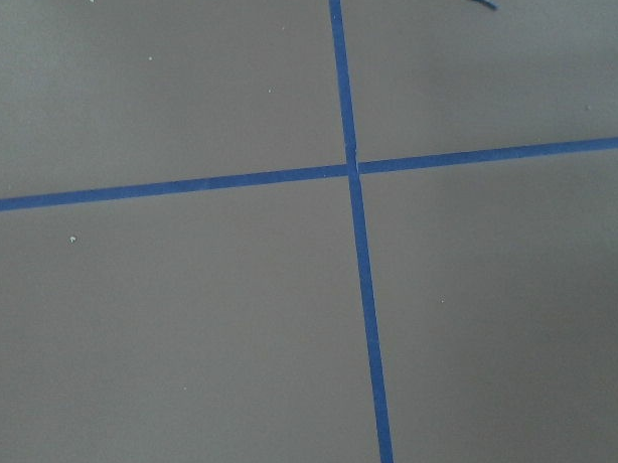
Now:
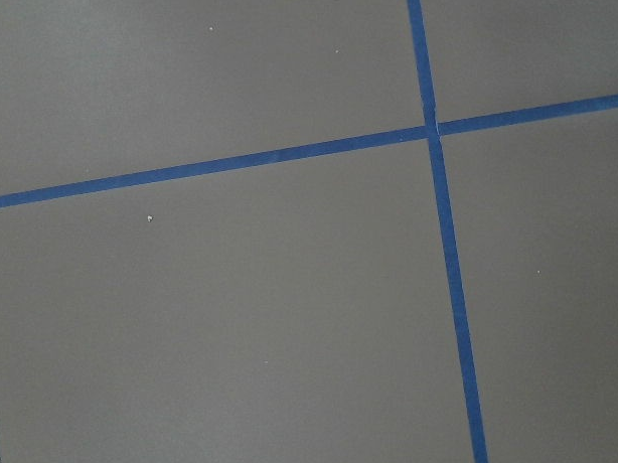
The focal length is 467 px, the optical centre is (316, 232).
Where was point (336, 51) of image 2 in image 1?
[269, 91]
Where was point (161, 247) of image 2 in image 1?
[83, 267]
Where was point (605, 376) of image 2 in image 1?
[499, 397]
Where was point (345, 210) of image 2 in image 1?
[271, 238]
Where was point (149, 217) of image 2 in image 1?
[72, 238]
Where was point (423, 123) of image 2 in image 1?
[345, 162]
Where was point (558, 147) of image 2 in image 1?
[460, 190]
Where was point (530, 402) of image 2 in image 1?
[434, 421]
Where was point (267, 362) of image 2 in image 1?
[186, 386]
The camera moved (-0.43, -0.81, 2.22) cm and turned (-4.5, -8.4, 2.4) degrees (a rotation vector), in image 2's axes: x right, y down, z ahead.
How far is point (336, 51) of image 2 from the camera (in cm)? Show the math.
Match in image 1: (269, 91)
Lens distortion: small
With the camera's turn undone = (269, 91) rotated by (4.5, 8.4, -2.4) degrees = (331, 51)
Disparity in x = 331 - 336 = -5 px, too small to triangulate
Depth ≈ 38.1 cm
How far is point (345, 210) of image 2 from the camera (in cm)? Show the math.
Match in image 1: (271, 238)
Lens distortion: small
With the camera's turn undone = (271, 238) rotated by (4.5, 8.4, -2.4) degrees = (339, 202)
Disparity in y = 202 - 210 = -8 px, too small to triangulate
Depth ≈ 38.1 cm
